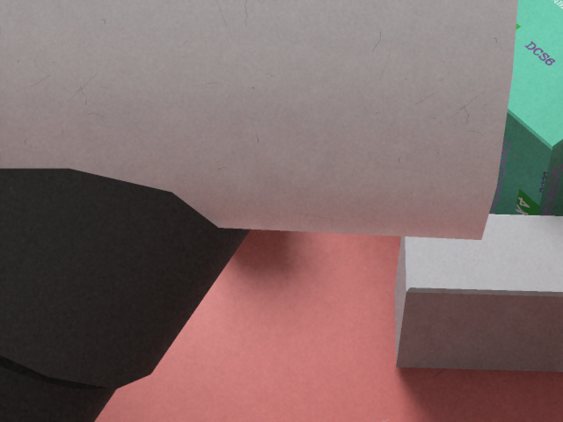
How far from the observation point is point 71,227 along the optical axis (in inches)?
12.06

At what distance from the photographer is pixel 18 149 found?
0.981 ft

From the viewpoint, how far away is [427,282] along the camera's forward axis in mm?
618

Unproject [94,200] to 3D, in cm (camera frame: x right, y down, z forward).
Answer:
(-3.1, -0.2, 30.5)

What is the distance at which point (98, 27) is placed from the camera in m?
0.28

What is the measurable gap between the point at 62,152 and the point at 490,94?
0.07 m

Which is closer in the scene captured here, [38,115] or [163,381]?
[38,115]

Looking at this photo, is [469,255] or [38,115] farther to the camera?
[469,255]

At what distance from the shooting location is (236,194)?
0.31 m

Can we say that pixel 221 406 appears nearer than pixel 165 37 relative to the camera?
No

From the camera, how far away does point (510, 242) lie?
2.062 ft

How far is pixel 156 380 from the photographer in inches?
25.69

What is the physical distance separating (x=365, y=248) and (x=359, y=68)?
40.4 cm

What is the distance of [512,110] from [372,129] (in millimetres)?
352

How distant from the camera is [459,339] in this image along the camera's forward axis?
2.102 ft

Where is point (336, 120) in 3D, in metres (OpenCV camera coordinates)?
(0.009, -0.014, 0.293)

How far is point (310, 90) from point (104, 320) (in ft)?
0.19

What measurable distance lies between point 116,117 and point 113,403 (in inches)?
14.32

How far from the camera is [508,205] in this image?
0.67 m

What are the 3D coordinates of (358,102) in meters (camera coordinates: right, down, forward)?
(0.012, -0.017, 0.290)

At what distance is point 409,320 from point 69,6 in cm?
36.2
